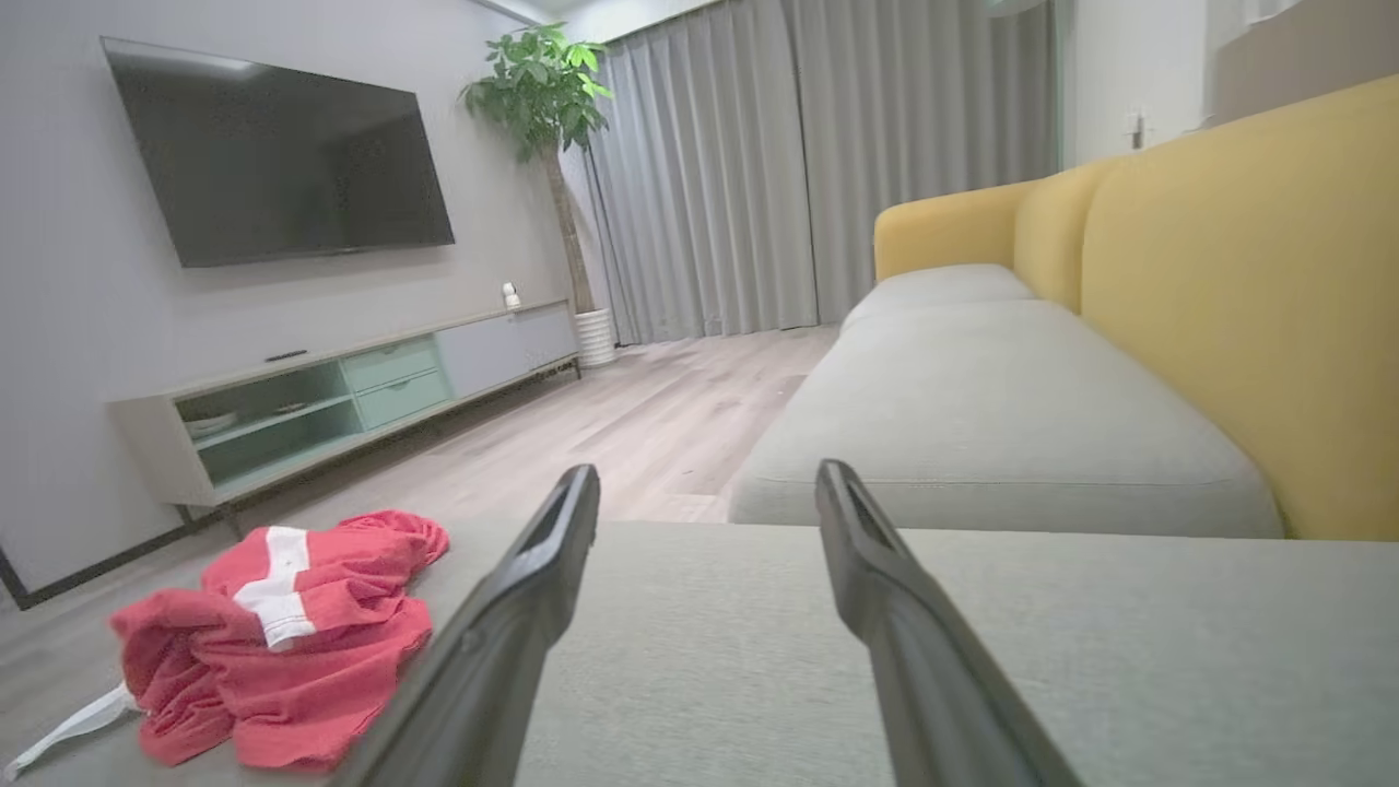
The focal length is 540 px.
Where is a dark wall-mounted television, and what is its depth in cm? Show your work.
Location: (284, 151)
Edges: (271, 66), (289, 257)
Span in the image = √((289 − 271)² + (257 − 66)²) = 192 px
Actual span ≈ 74.0 cm
Distance from the camera = focal length × actual span / span in the image = 540 × 74.0 / 192 = 208.1 cm
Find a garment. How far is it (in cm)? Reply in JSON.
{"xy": [265, 657], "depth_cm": 33.1}
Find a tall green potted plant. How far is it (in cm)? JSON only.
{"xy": [537, 96], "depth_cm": 304.5}
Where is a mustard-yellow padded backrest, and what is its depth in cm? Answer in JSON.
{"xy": [1241, 242], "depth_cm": 59.5}
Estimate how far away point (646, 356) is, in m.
3.71
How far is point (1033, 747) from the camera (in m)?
0.06
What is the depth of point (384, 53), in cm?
252.4
